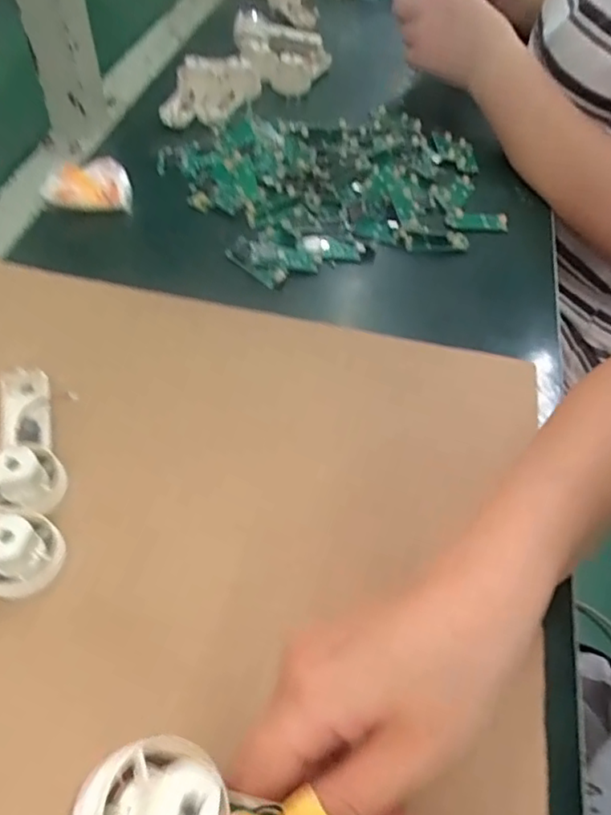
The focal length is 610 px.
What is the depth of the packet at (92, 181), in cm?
48.1
